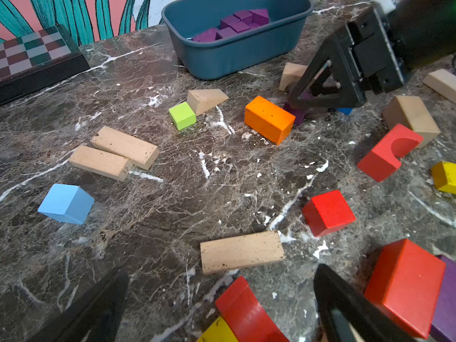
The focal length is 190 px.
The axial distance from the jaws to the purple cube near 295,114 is 20.1cm.
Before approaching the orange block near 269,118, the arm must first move 6.2cm to the right and 2.9cm up.
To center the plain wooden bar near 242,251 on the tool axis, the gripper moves 2.0cm to the right and 5.7cm down.
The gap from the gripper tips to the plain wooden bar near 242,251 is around 8.6cm.
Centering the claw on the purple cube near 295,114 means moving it 10.4cm to the right and 2.8cm up.
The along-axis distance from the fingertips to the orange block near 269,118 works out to 17.7cm.
